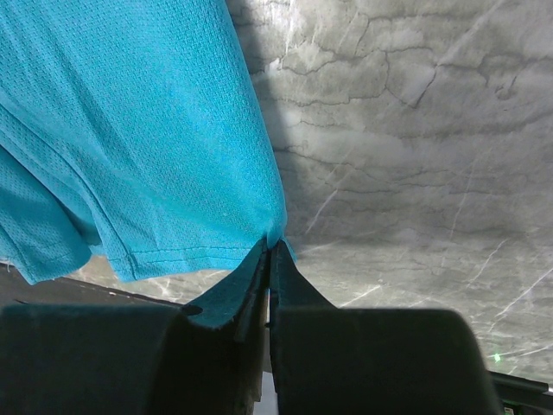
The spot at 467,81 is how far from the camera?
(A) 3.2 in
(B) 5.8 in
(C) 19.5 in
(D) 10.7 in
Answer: A
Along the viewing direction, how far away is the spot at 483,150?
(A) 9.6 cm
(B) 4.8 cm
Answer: A
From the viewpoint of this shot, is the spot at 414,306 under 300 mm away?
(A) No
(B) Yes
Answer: B
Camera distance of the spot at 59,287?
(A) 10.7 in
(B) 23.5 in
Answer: A
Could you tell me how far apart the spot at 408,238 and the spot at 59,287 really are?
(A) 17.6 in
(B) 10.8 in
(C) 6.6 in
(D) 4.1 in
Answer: B
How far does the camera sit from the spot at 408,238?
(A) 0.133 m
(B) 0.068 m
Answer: A
